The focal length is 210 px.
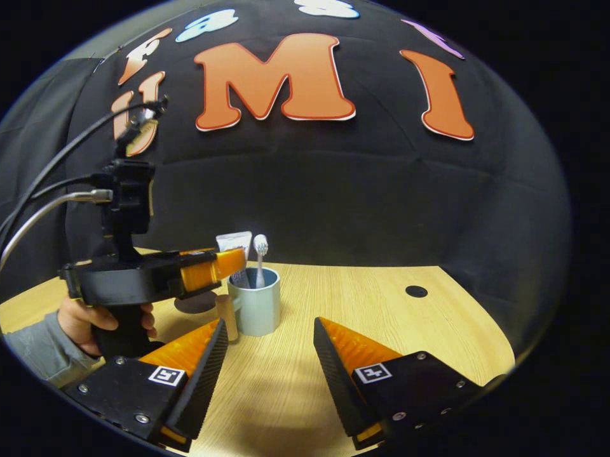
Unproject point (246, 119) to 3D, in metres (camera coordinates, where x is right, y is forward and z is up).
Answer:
(-0.113, 0.370, 0.271)

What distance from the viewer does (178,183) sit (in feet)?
1.480

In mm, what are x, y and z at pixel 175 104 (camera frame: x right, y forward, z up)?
(-309, 348, 375)

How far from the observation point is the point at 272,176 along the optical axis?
1.400ft

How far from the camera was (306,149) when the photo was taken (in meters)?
0.394

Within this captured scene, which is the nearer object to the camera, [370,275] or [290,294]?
[290,294]

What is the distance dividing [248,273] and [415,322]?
306 mm

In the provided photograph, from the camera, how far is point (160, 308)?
278mm

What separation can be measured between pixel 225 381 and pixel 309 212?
0.398 meters

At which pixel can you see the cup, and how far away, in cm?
[257, 307], 24.6 cm

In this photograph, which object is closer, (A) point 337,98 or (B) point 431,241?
(A) point 337,98

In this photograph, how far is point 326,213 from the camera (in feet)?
1.493

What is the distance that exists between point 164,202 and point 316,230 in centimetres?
43.6

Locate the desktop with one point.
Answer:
(366, 305)

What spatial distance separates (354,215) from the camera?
451mm

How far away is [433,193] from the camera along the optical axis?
0.404m

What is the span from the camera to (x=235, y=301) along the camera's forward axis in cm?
23.9

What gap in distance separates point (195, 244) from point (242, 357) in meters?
0.429
